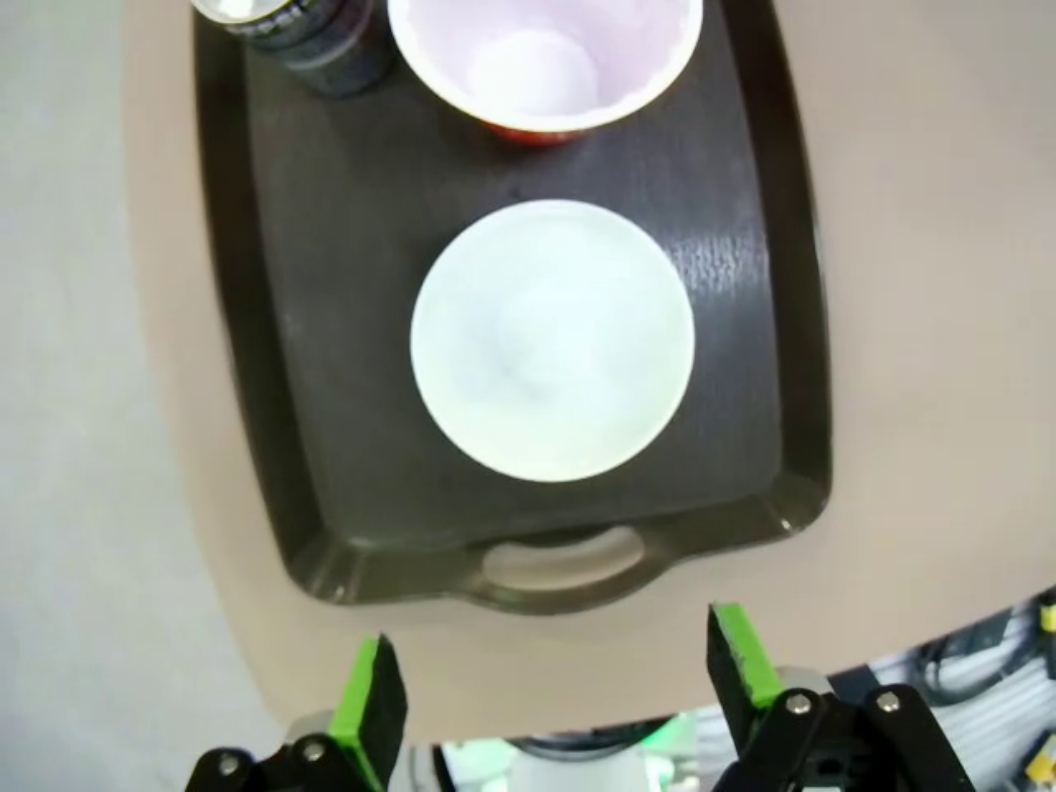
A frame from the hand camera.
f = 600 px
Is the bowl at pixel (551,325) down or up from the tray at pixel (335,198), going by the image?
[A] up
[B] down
B
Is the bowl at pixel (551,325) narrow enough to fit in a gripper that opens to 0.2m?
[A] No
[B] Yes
B
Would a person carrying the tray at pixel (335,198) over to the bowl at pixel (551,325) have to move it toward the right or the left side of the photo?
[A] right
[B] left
A
